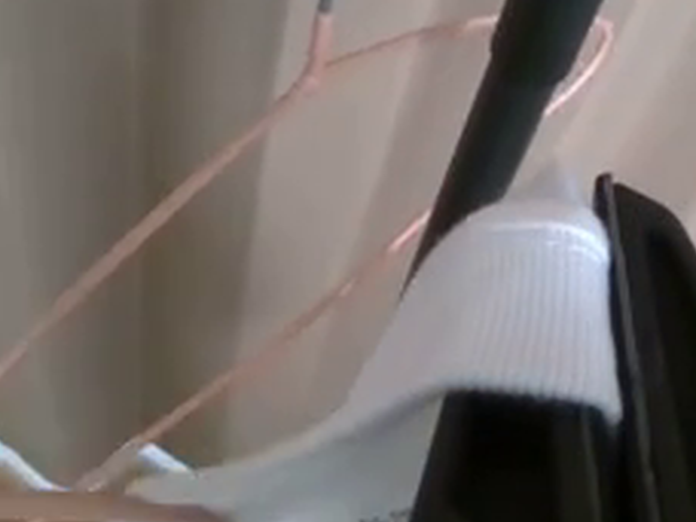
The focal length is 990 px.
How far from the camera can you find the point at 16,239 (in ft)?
3.09

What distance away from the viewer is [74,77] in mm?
770

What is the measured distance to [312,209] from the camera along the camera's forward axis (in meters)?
0.93

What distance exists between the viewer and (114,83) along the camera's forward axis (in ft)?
2.54

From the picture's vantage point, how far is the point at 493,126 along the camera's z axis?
0.27 m

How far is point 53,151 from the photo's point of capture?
840mm

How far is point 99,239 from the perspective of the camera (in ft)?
3.06
